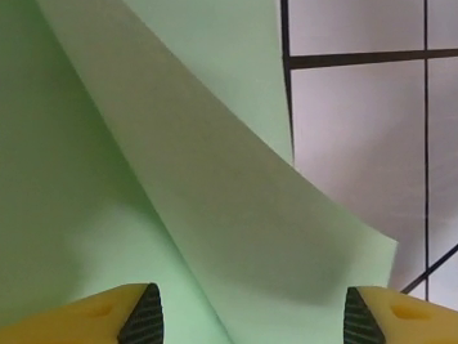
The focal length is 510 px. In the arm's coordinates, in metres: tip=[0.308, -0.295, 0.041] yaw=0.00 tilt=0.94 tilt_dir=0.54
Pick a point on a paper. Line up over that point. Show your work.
Paper: at (28, 133)
Where the gripper would land: (146, 272)
Error right in the picture ≈ -0.027 m
Error up in the picture ≈ 0.032 m
Picture right, in the arm's axes = (cos(yaw), sin(yaw)) = (cos(0.00), sin(0.00)) = (1.000, 0.000)
Picture up, in the arm's axes = (-sin(yaw), cos(yaw)) = (0.000, 1.000)
Move = error right × picture right + error up × picture up = -0.027 × (1.000, 0.000) + 0.032 × (0.000, 1.000) = (-0.027, 0.032) m
Goal = tip + move = (0.308, -0.295) + (-0.027, 0.032) = (0.281, -0.263) m
Distance to move = √((-0.027)² + 0.032²) = 0.042 m
Lined up before moving (within 0.02 m)? 0.042 ≥ 0.02, so no
